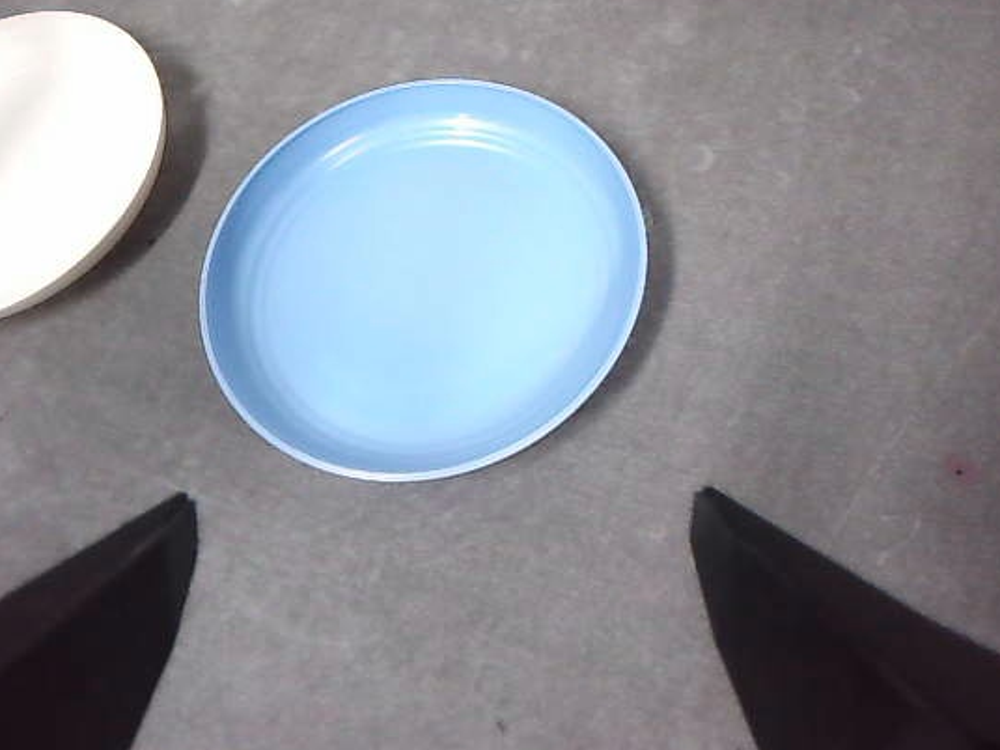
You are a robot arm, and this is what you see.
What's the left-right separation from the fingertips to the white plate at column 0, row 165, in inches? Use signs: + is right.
-9.4
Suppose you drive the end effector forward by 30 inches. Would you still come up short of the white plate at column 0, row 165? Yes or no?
no
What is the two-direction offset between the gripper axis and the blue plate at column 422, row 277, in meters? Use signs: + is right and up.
[-0.010, -0.052]
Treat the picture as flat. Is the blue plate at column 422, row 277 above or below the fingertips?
above
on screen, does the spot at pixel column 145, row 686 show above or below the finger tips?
below
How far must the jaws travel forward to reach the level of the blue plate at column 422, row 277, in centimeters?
26.6
